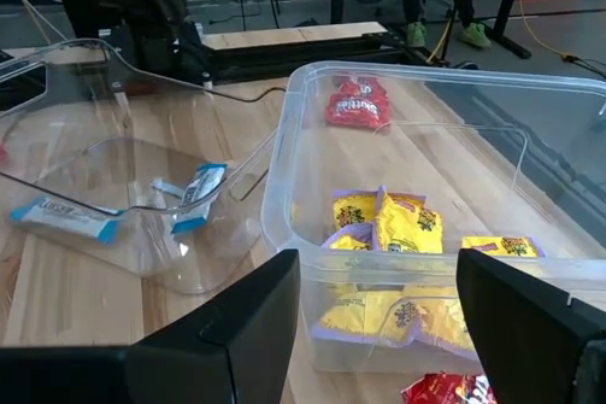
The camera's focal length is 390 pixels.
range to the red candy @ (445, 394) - 0.244 meters
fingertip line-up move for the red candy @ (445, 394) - 0.050 meters right and 0.146 meters down
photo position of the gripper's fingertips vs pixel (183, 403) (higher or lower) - higher
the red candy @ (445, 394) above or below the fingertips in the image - below
